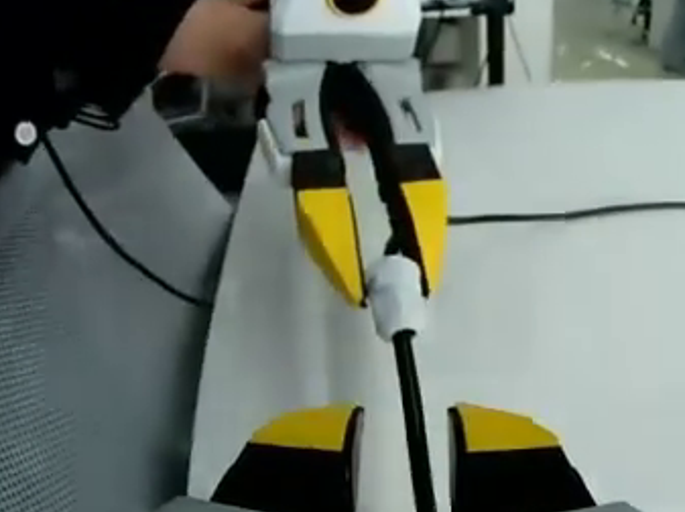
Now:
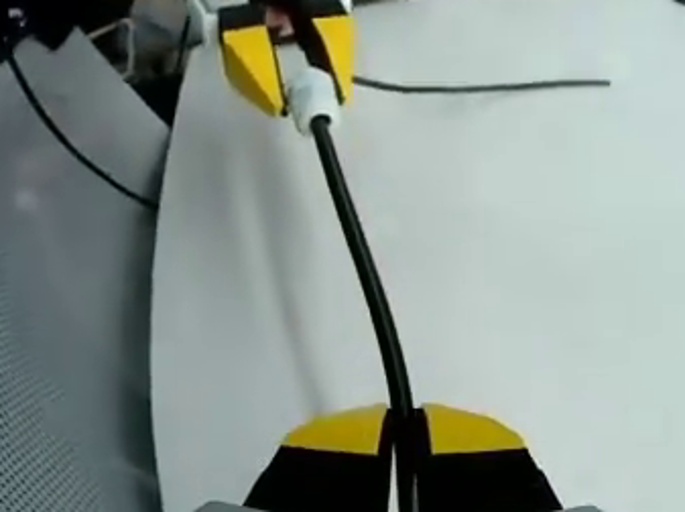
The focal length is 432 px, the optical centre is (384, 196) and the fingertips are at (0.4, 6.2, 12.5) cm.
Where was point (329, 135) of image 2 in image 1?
[411, 351]
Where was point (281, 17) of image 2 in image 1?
[360, 145]
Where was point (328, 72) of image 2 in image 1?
[414, 258]
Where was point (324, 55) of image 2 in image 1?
[411, 232]
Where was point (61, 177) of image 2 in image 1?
[105, 270]
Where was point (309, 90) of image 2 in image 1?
[394, 290]
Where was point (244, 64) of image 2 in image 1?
[321, 239]
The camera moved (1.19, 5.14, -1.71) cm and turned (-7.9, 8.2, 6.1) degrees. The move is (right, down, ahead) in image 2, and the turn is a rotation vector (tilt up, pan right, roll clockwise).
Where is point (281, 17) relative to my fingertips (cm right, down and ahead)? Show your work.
Same point in image 1: (360, 145)
Lens distortion: too large to triangulate
Depth by eye ≈ 23.4 cm
Right of the camera ≈ -6.1 cm
Down from the camera ≈ -10.6 cm
Offset = (right, down, depth) - fingertips = (-6.1, -10.6, 23.4) - (0.4, 6.2, 12.5) = (-6.5, -16.8, 10.9) cm
Between the fingers? no
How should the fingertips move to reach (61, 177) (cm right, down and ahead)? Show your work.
Same point in image 1: (105, 270)
Lens distortion: too large to triangulate
Depth by eye ≈ 24.2 cm
Right of the camera ≈ -22.7 cm
Down from the camera ≈ -1.3 cm
Offset = (right, down, depth) - fingertips = (-22.7, -1.3, 24.2) - (0.4, 6.2, 12.5) = (-23.1, -7.5, 11.7) cm
Between the fingers? no
